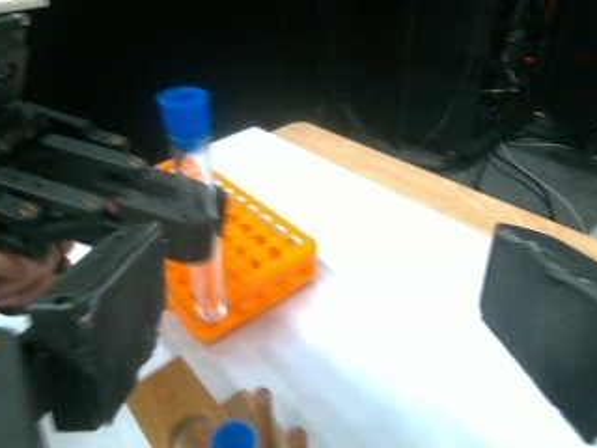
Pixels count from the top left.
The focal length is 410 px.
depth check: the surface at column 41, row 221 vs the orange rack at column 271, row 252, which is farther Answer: orange rack at column 271, row 252
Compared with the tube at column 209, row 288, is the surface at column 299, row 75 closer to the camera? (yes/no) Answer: no
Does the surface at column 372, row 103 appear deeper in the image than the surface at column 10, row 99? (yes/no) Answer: yes
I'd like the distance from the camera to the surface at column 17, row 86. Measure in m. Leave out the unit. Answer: 0.183
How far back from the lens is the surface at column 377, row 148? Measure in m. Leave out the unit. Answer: 1.717
